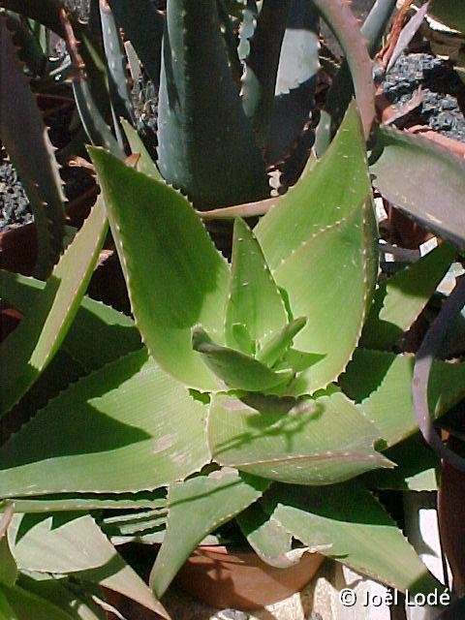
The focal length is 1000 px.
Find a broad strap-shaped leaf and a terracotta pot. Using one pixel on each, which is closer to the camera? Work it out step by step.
Broad strap-shaped leaf: at (166, 266), depth ~ 92.8 cm
Terracotta pot: at (241, 577), depth ~ 113.0 cm
Depths: 92.8 < 113.0
Answer: broad strap-shaped leaf
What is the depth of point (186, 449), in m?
0.940
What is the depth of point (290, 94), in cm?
113.9
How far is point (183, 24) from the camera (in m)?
0.886
